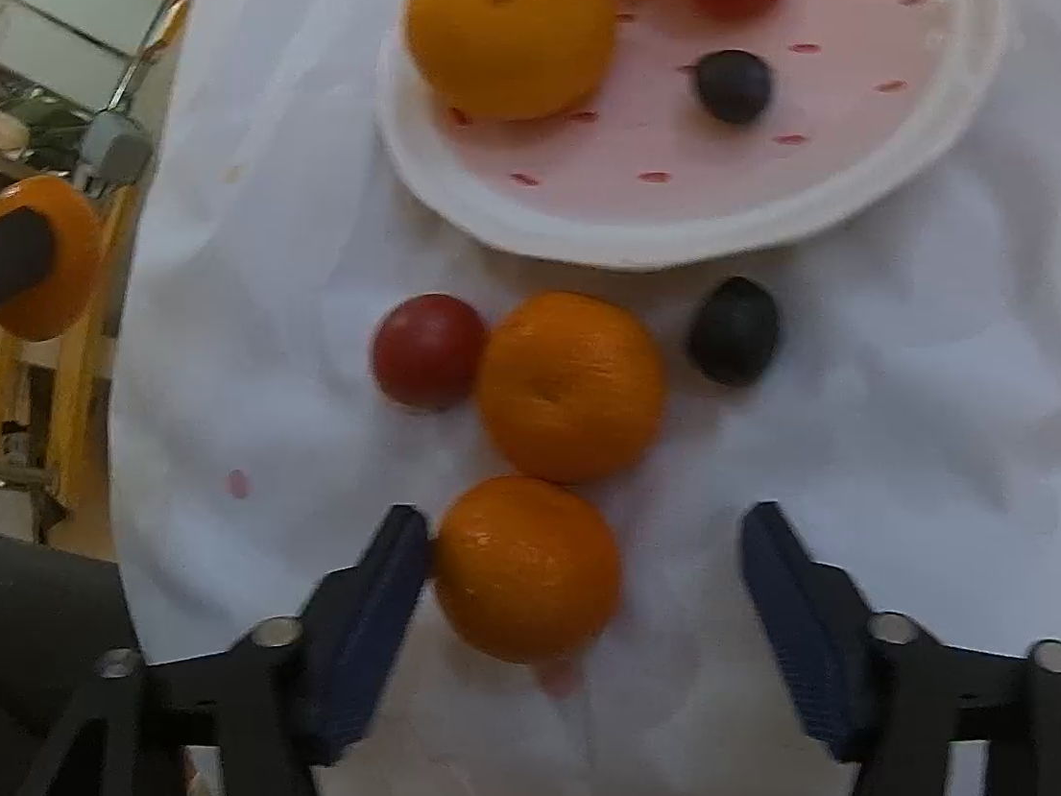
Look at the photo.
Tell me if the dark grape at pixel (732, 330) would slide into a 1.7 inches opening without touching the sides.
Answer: yes
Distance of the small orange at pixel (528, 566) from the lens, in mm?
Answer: That's 116 millimetres.
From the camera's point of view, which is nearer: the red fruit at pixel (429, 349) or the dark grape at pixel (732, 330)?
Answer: Closer: the dark grape
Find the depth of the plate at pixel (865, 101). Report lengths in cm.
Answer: Estimated at 13.7 centimetres.
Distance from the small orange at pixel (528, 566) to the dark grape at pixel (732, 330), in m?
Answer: It comes to 0.065 metres.
